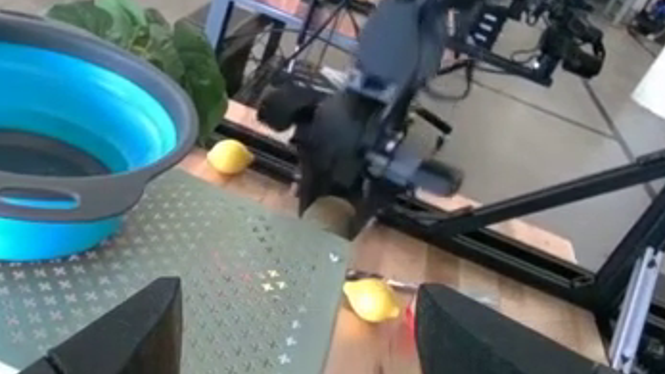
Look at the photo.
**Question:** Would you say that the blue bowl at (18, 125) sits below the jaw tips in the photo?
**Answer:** No.

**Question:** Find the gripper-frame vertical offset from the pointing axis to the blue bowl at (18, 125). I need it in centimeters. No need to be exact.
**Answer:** 4cm down.

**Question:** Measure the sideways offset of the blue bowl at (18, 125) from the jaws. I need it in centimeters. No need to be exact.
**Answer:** 17cm left.

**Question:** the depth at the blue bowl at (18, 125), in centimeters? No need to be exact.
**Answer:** 43cm.

